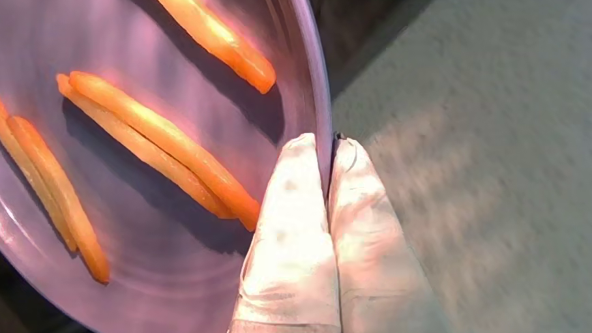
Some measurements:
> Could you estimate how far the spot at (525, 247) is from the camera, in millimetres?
213 mm
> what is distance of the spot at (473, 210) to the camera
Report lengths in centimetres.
22.1 cm
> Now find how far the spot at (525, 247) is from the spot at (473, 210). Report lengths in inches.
1.1 in
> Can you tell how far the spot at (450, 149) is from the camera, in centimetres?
22.0 cm
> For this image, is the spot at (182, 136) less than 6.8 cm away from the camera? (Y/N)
N
